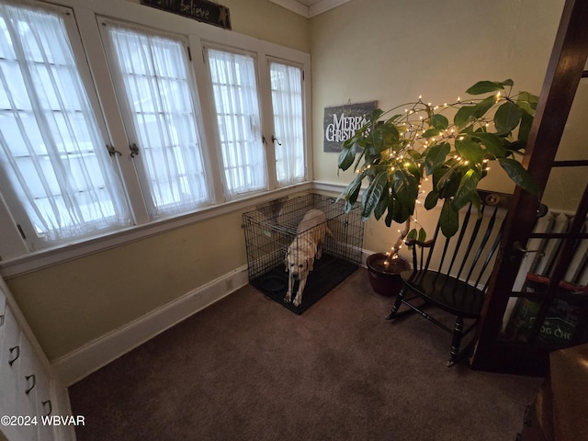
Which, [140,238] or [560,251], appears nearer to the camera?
[560,251]

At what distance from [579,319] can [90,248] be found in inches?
107

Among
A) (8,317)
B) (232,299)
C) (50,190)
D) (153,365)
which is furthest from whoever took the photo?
(232,299)

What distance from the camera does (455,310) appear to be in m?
1.34

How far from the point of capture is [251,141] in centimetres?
207

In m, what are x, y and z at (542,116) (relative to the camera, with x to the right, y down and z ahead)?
(1.00, -0.42, 0.94)

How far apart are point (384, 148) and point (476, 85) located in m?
0.48

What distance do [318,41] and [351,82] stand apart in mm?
563

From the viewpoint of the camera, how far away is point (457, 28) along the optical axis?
1564mm

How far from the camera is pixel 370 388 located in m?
1.34

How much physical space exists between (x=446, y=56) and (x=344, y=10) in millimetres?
998

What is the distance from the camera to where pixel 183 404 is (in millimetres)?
1291

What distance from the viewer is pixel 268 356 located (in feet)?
5.09

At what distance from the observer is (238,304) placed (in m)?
2.03

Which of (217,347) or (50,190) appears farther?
(217,347)

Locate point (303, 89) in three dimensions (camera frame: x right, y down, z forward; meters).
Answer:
(0.10, -1.35, 2.39)

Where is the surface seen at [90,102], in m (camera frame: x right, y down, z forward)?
(-1.12, -0.65, 1.28)

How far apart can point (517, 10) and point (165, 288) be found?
9.55 feet

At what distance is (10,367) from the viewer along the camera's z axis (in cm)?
85

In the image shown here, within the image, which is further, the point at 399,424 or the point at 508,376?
the point at 508,376

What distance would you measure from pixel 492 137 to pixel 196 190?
183 cm

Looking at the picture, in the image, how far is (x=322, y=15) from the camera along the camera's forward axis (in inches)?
85.2

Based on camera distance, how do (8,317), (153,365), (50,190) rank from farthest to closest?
1. (153,365)
2. (50,190)
3. (8,317)
